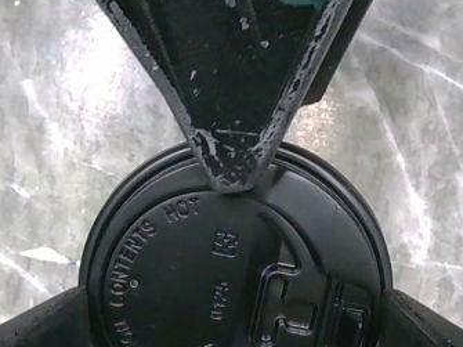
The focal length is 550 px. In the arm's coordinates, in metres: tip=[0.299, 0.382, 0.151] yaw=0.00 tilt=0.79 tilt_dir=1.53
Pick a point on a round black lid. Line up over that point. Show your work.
Round black lid: pixel (235, 306)
Spot straight below the gripper: (234, 302)
Offset right in the image ≈ 0.000 m
Offset up in the image ≈ 0.000 m
Image right, in the arm's axes = (cos(yaw), sin(yaw)) = (cos(0.00), sin(0.00)) = (1.000, 0.000)
Image up, in the arm's axes = (-sin(yaw), cos(yaw)) = (0.000, 1.000)
Move = offset right × image right + offset up × image up = 0.000 × (1.000, 0.000) + 0.000 × (0.000, 1.000) = (0.000, 0.000) m
New position = tip + move = (0.299, 0.382) + (0.000, 0.000) = (0.299, 0.382) m
Distance to move = √(0.000² + 0.000²) = 0.000 m
Already lined up (within 0.02 m)? 0.000 < 0.02, so yes
